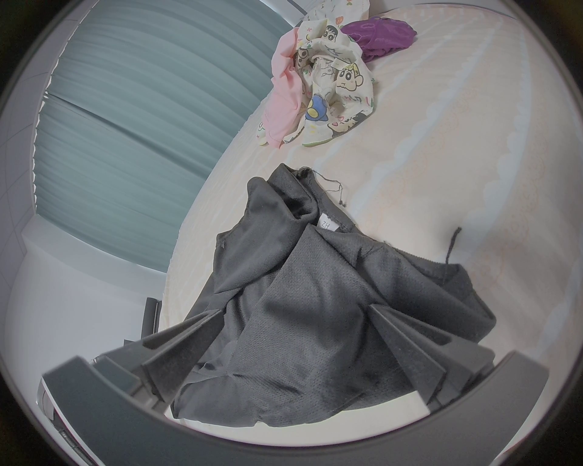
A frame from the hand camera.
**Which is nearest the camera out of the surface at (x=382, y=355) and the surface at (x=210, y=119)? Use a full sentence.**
The surface at (x=382, y=355) and the surface at (x=210, y=119) differ in depth, and the closer of them is the surface at (x=382, y=355).

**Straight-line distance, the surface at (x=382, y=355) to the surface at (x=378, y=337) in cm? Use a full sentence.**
Taking depth into account, the surface at (x=382, y=355) and the surface at (x=378, y=337) are 1.1 centimeters apart.

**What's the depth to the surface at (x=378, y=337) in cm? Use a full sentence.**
From the lens, the surface at (x=378, y=337) is about 7.1 centimeters away.

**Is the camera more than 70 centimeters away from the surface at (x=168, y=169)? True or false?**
true

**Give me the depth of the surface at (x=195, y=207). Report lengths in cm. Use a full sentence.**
From the viewpoint of this photo, the surface at (x=195, y=207) is 92.1 centimeters away.

